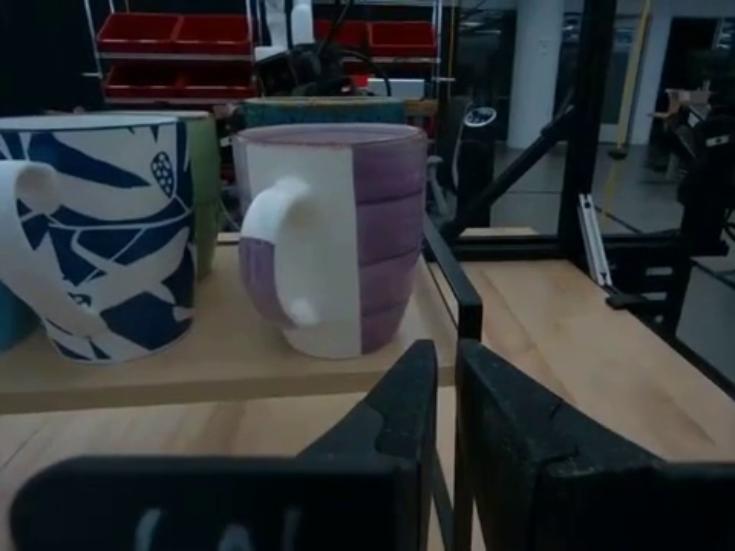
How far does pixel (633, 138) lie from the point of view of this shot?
444.0 cm
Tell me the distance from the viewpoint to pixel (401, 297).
23.6 cm
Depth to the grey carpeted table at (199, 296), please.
The camera can't see the grey carpeted table from here.
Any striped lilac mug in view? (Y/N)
Y
